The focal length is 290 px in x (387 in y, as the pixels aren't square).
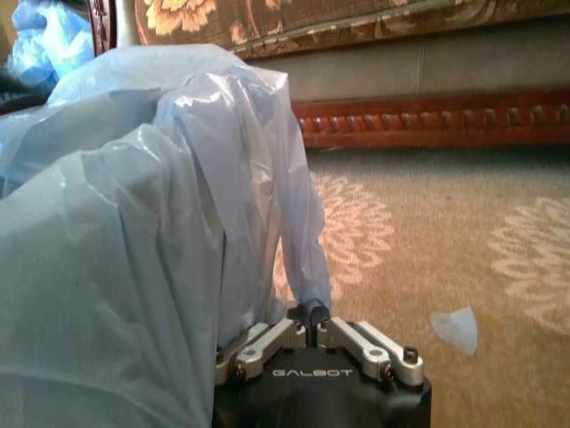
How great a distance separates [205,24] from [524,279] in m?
0.673

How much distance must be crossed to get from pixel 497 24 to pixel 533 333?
1.395 feet

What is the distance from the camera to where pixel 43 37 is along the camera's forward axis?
1.137 m

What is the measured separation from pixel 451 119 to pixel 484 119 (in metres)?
0.058

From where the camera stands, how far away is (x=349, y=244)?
20.99 inches

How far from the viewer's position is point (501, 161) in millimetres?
695

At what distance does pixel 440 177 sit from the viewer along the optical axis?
67.9 centimetres

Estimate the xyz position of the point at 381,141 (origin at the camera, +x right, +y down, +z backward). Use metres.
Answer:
(0.211, -0.136, -0.657)

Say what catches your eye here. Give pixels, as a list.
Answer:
- garbage bag (160, 224)

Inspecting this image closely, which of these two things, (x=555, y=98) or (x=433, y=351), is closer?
(x=433, y=351)

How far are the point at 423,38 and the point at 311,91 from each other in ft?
0.801

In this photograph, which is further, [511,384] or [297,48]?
[297,48]

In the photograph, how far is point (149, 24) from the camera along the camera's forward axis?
66.1 cm

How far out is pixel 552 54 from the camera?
0.527 metres

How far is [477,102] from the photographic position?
1.895ft

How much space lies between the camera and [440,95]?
0.600 meters

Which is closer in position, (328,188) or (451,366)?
(451,366)

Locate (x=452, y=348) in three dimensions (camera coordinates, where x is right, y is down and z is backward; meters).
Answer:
(0.199, 0.115, -0.349)
